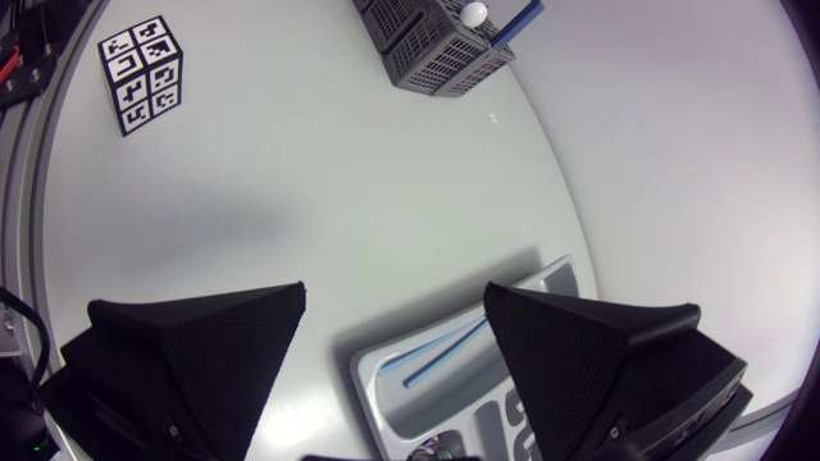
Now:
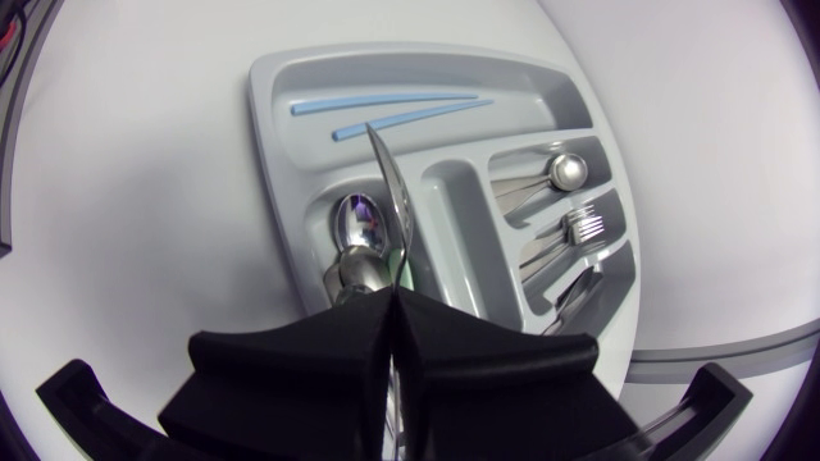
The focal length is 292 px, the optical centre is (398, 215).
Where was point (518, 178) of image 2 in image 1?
hidden
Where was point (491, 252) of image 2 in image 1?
[498, 441]
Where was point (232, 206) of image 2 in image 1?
[342, 447]
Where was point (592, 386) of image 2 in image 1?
on the gripper
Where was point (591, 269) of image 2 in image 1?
hidden
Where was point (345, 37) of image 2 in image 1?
[406, 277]
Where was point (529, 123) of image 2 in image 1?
hidden
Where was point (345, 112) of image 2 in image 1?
[411, 361]
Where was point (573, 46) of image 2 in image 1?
[568, 179]
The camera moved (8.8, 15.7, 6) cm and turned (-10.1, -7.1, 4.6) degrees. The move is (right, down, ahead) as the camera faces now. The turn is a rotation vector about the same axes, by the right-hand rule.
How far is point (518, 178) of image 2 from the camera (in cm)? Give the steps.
In image 1: hidden, so can't triangulate
Depth ≈ 26.1 cm
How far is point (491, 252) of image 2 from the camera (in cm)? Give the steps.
In image 1: (498, 441)
Lens distortion: too large to triangulate
Depth ≈ 18.1 cm
